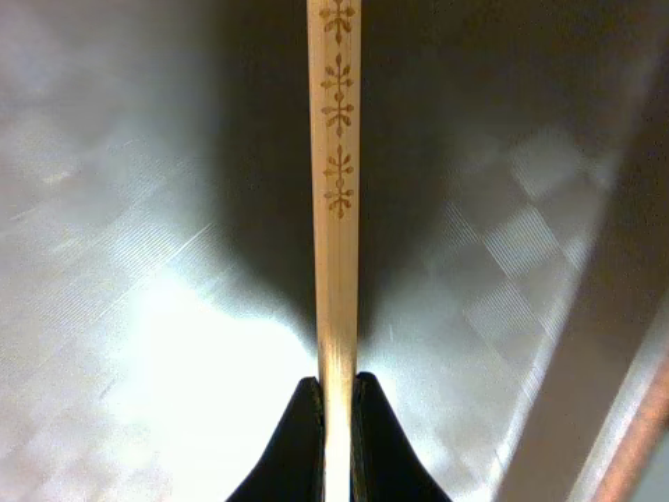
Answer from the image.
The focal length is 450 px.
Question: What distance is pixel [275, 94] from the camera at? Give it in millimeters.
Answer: 82 mm

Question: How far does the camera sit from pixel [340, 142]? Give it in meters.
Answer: 0.077 m

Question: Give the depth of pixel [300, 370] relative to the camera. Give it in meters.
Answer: 0.108 m

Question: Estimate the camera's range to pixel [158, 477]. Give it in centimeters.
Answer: 12.2 cm

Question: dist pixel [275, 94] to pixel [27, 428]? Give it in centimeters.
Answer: 10.6 cm

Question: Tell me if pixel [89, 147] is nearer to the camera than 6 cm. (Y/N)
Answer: N

